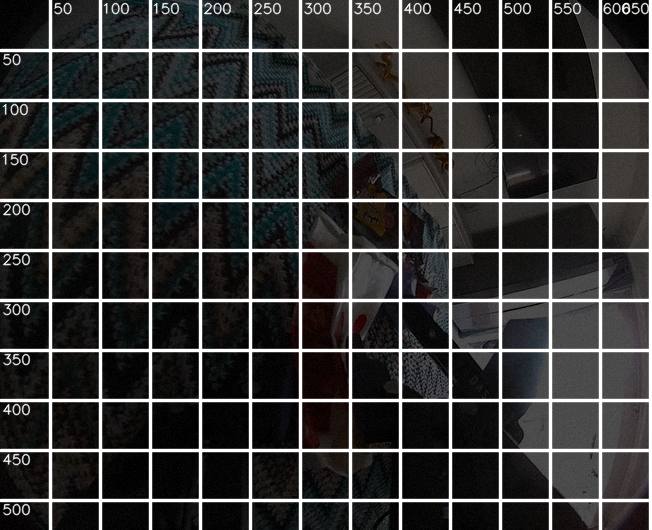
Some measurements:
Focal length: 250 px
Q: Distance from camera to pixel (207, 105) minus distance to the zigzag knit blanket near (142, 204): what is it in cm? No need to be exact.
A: 3 cm
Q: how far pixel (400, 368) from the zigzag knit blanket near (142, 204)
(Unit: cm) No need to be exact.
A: 24 cm
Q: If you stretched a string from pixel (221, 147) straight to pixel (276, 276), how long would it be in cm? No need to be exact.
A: 8 cm
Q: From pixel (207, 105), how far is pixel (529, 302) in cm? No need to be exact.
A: 248 cm
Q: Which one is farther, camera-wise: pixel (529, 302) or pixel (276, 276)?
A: Pixel (529, 302)
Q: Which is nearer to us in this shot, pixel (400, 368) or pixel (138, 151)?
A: Pixel (138, 151)
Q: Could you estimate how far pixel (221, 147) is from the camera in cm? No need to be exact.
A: 12 cm
